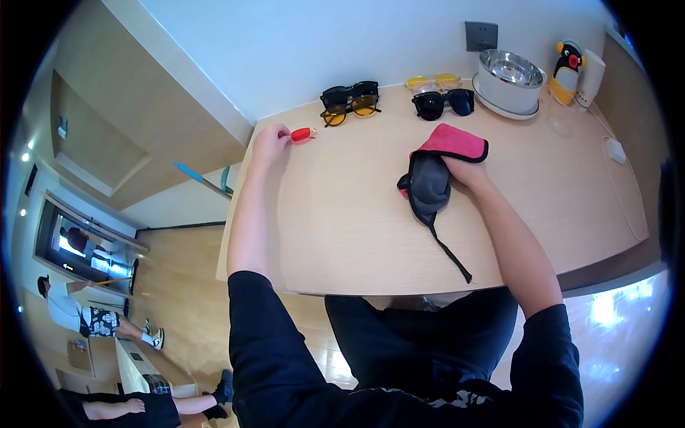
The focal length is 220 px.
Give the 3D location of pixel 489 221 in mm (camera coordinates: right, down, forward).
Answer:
(228, 13, 280)

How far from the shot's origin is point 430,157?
1.106 ft

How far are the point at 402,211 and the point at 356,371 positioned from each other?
0.491 m

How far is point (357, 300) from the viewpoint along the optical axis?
0.700 metres

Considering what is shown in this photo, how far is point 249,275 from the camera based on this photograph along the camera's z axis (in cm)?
29.1

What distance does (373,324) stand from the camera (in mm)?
591

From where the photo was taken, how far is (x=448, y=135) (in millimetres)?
307

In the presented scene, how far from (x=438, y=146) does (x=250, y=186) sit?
34.0cm

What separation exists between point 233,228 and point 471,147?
404 millimetres

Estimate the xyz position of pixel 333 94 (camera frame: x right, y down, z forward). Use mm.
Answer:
(-19, -291, 485)

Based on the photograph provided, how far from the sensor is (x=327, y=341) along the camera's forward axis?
102.6 cm

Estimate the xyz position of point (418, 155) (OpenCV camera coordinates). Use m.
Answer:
(0.136, -0.101, 0.361)

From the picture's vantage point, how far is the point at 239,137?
1.931 feet

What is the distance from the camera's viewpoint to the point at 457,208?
32.9 centimetres

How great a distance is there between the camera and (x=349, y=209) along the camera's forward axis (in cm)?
39.2
